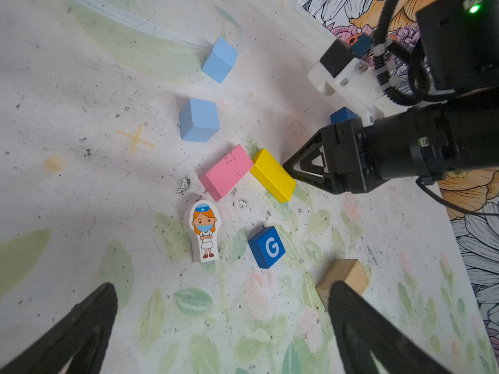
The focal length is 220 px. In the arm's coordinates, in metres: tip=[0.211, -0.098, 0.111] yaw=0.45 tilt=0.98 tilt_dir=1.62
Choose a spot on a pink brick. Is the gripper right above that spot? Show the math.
Pink brick: at (224, 175)
Going straight down, the gripper lands at: (156, 286)
Gap right in the image ≈ 0.054 m
Gap up in the image ≈ 0.094 m
Image right, in the arm's axes = (cos(yaw), sin(yaw)) = (cos(0.45), sin(0.45)) = (0.900, 0.435)
Image up, in the arm's axes = (-sin(yaw), cos(yaw)) = (-0.435, 0.900)
Move = gap right × image right + gap up × image up = 0.054 × (0.900, 0.435) + 0.094 × (-0.435, 0.900) = (0.008, 0.108) m
New position = tip + move = (0.211, -0.098) + (0.008, 0.108) = (0.219, 0.010) m
Length of the move = √(0.008² + 0.108²) = 0.108 m
Lined up (within 0.02 m)? 0.108 ≥ 0.02, so no
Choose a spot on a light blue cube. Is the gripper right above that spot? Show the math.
Light blue cube: at (217, 66)
Going straight down, the gripper lands at: (156, 286)
Gap right in the image ≈ 0.042 m
Gap up in the image ≈ 0.221 m
Image right, in the arm's axes = (cos(yaw), sin(yaw)) = (cos(0.45), sin(0.45)) = (0.900, 0.435)
Image up, in the arm's axes = (-sin(yaw), cos(yaw)) = (-0.435, 0.900)
Move = gap right × image right + gap up × image up = 0.042 × (0.900, 0.435) + 0.221 × (-0.435, 0.900) = (-0.058, 0.217) m
New position = tip + move = (0.211, -0.098) + (-0.058, 0.217) = (0.153, 0.119) m
Length of the move = √((-0.058)² + 0.217²) = 0.225 m
Lined up (within 0.02 m)? 0.225 ≥ 0.02, so no
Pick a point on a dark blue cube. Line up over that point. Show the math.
Dark blue cube: at (266, 243)
Going straight down, the gripper lands at: (156, 286)
Gap right in the image ≈ 0.104 m
Gap up in the image ≈ 0.033 m
Image right, in the arm's axes = (cos(yaw), sin(yaw)) = (cos(0.45), sin(0.45)) = (0.900, 0.435)
Image up, in the arm's axes = (-sin(yaw), cos(yaw)) = (-0.435, 0.900)
Move = gap right × image right + gap up × image up = 0.104 × (0.900, 0.435) + 0.033 × (-0.435, 0.900) = (0.079, 0.075) m
New position = tip + move = (0.211, -0.098) + (0.079, 0.075) = (0.290, -0.023) m
Length of the move = √(0.079² + 0.075²) = 0.109 m
Lined up to begin with (within 0.02 m)? 0.109 ≥ 0.02, so no
